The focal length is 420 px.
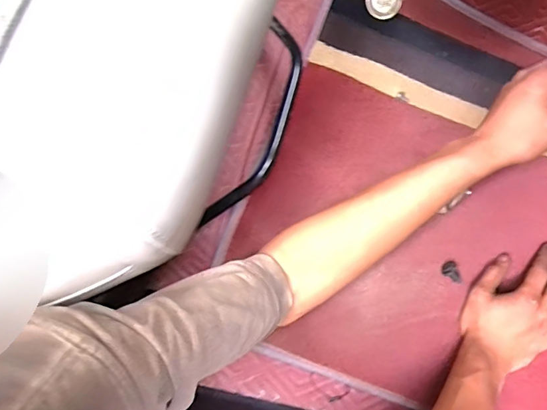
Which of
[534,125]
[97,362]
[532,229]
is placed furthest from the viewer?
[532,229]

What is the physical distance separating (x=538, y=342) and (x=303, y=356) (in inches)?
10.05

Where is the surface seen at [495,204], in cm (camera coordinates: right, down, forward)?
(26.0, 0.0, 45.2)

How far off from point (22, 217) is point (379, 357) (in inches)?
14.44

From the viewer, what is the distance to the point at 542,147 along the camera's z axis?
0.335 m

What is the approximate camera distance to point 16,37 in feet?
0.854

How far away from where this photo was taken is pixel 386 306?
0.464 metres

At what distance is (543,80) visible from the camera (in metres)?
0.330

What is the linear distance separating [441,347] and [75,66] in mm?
436

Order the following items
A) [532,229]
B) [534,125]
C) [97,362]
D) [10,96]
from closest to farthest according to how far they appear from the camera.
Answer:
[97,362]
[10,96]
[534,125]
[532,229]

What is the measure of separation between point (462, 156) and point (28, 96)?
321 mm

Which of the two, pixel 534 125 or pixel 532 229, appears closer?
pixel 534 125

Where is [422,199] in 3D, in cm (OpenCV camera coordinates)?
(13.4, -0.4, 35.7)

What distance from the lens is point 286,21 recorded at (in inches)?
19.72

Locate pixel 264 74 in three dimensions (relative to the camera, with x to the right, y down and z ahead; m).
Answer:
(-0.005, -0.142, 0.472)

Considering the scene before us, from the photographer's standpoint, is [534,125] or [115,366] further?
[534,125]

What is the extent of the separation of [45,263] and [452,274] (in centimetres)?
40.8

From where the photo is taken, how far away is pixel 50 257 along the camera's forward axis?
42.4 centimetres

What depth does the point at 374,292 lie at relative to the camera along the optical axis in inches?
18.34

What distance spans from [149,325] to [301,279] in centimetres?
13.8

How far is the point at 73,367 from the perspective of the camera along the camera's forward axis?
236mm

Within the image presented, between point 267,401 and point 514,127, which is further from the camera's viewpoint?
point 267,401

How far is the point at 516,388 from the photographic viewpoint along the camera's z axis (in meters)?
0.429
